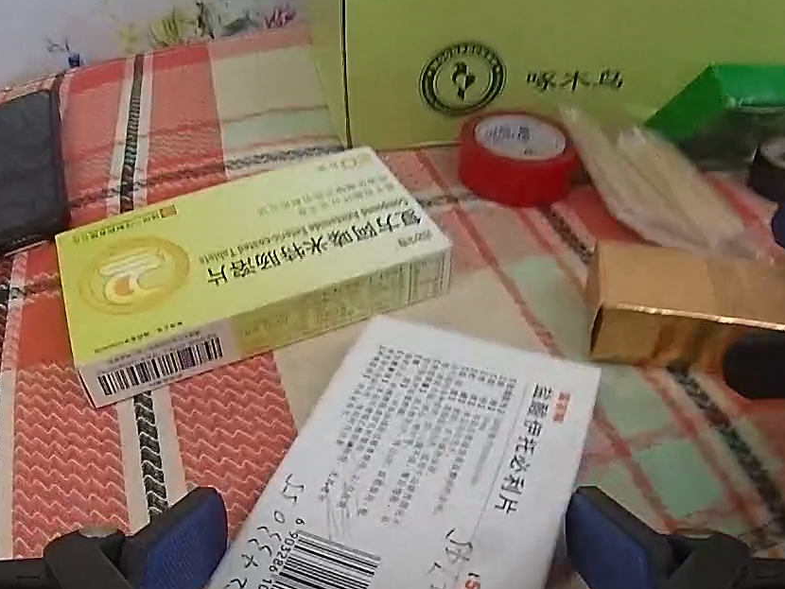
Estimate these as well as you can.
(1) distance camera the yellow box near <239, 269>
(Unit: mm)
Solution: Somewhere near 208 millimetres.
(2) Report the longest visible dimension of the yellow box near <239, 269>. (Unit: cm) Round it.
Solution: It comes to about 12 centimetres.
